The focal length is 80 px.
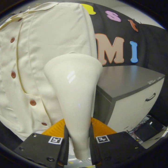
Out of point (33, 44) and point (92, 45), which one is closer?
point (33, 44)

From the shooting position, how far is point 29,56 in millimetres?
117

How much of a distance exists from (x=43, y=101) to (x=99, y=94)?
14.0 cm

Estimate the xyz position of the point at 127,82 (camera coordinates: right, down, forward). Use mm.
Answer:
(140, -7, 217)

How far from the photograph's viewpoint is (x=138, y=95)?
0.636 feet

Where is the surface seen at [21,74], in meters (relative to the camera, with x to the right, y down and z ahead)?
(-0.131, -0.026, 0.121)

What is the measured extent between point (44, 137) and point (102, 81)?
8.66 inches

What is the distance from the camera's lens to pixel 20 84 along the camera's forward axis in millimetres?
122

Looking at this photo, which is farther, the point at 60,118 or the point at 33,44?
the point at 60,118

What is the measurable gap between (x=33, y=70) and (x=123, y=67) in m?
0.485

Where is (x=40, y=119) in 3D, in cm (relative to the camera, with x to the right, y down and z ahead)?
(-11.1, 10.4, 15.1)

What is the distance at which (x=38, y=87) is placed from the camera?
139 mm

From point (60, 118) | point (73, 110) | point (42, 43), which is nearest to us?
point (73, 110)

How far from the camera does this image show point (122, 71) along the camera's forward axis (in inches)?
13.37

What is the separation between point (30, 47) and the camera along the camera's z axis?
112mm

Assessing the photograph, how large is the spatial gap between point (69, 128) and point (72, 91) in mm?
66

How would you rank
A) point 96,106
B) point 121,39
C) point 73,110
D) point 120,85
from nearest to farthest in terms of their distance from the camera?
1. point 73,110
2. point 120,85
3. point 96,106
4. point 121,39

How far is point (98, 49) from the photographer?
51.6cm

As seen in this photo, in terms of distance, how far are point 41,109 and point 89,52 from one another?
0.182m

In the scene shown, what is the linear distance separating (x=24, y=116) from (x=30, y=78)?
0.401 feet

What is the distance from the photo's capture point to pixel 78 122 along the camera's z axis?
0.094 meters

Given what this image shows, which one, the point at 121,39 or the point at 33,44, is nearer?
the point at 33,44

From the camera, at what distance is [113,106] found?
0.543 feet
